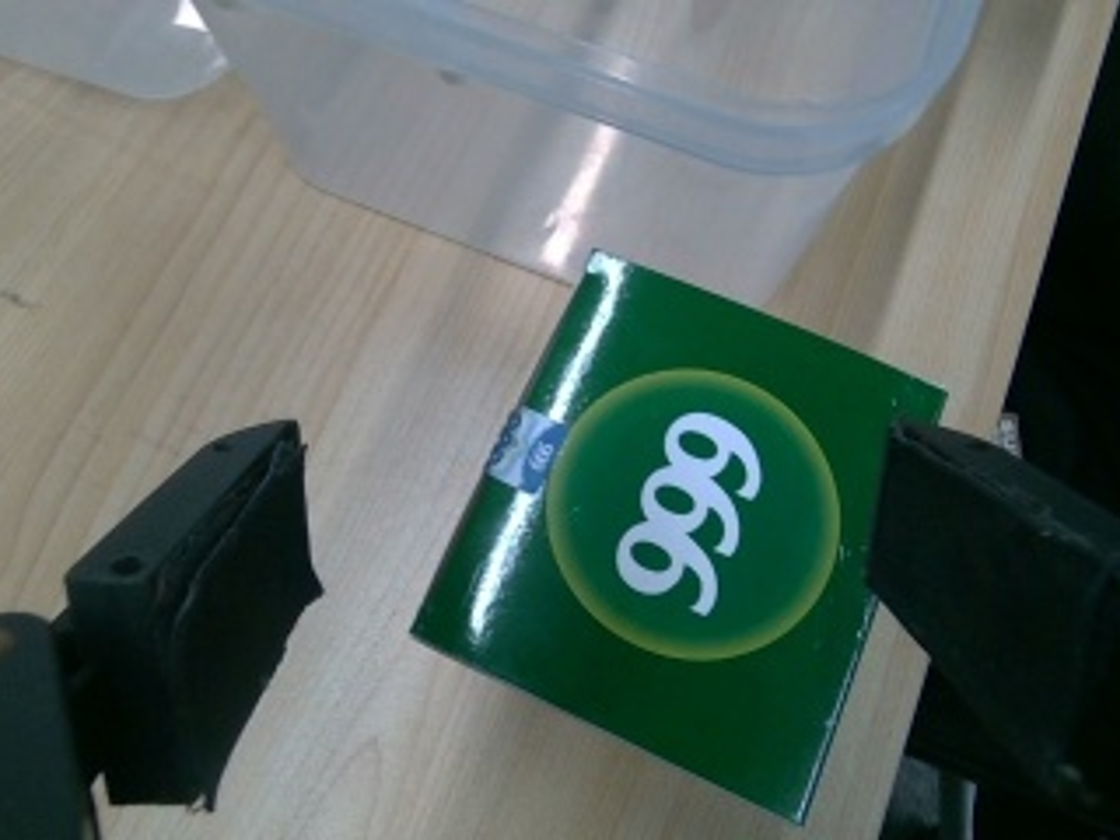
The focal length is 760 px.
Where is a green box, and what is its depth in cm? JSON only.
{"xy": [649, 589], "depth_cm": 13.7}
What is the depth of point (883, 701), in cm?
20.0
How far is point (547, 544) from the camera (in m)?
0.140
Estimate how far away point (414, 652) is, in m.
0.210
